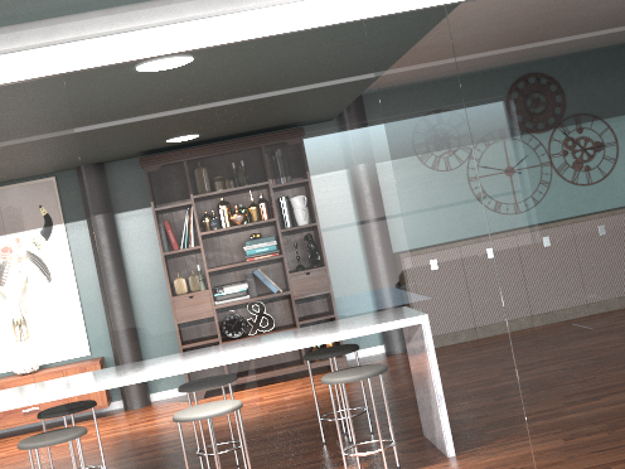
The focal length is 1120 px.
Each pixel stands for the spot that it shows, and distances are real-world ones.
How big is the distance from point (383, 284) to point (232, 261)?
19.8 inches

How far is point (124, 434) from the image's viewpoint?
3.61 meters

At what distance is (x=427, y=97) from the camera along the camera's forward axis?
12.1 ft

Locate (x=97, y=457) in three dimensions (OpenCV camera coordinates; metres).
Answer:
(-0.69, 0.71, 3.60)

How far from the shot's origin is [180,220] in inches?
142

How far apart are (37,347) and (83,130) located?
71 centimetres

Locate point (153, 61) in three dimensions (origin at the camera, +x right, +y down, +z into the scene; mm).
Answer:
(-515, -560, 3605)

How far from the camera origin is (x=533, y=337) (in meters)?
3.72

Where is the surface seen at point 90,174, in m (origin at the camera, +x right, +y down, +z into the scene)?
(-0.71, -0.19, 3.59)

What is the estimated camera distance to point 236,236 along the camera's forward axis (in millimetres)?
3631

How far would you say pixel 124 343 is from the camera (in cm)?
360

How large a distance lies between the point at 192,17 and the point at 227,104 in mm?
299

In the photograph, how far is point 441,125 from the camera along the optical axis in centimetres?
369

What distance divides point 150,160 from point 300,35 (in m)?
0.64

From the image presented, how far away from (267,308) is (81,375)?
634 mm

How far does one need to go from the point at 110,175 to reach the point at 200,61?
18.6 inches

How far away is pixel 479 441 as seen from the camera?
12.2ft

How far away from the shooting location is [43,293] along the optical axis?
3.58m
